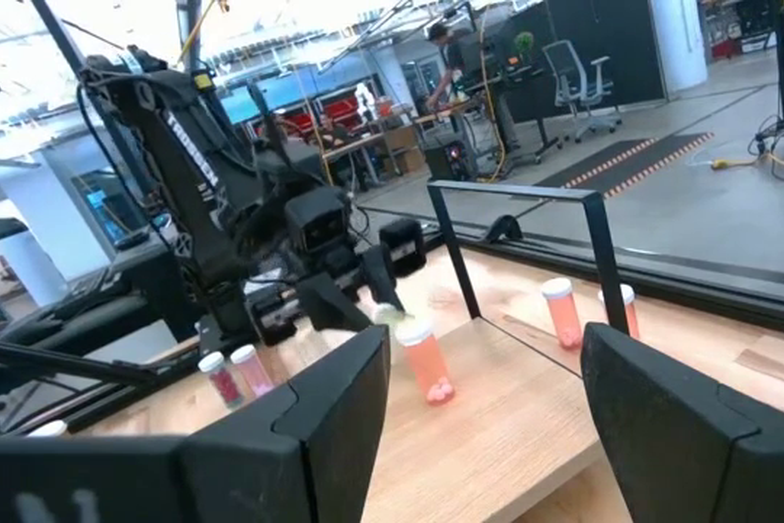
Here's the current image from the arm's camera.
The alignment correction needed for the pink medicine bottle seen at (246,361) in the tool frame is 0.20 meters left and 0.19 meters down.
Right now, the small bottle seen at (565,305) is 0.29 meters from the gripper tips.
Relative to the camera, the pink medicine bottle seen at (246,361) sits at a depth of 0.45 meters.
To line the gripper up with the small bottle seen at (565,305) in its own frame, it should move 0.09 meters right and 0.11 meters down.
